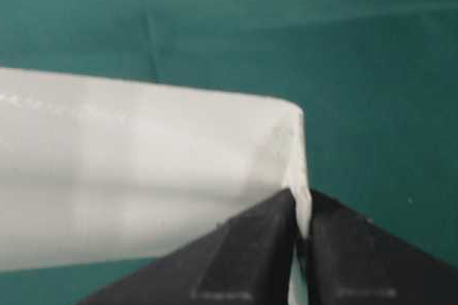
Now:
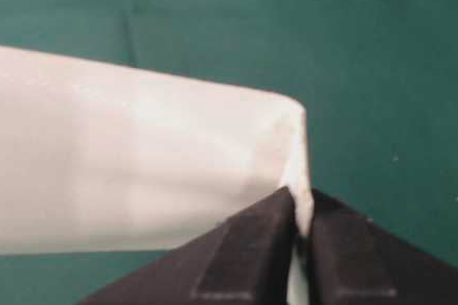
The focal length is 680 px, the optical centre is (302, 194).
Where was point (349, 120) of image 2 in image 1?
[364, 161]
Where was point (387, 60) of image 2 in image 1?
[401, 104]
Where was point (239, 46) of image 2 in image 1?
[260, 88]
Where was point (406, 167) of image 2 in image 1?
[418, 207]
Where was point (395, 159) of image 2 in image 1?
[408, 199]
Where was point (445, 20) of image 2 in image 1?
[457, 67]
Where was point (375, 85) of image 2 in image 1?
[390, 127]
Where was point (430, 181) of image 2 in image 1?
[441, 220]
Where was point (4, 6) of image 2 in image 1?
[38, 47]
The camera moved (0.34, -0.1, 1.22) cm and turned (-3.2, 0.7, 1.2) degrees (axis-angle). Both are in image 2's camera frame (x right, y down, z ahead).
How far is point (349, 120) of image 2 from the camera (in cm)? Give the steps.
In image 1: (364, 161)
Lens distortion: small
Corrected for the turn = (364, 161) rotated by (3.2, -0.7, -1.2) degrees = (355, 122)
Parallax in x = 355 − 349 = 6 px, too small to triangulate
Depth by eye ≈ 31.9 cm
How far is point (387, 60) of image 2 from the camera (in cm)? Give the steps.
In image 1: (401, 104)
Lens distortion: small
Corrected for the turn = (401, 104) rotated by (3.2, -0.7, -1.2) degrees = (391, 63)
Parallax in x = 391 − 387 = 4 px, too small to triangulate
Depth by eye ≈ 34.5 cm
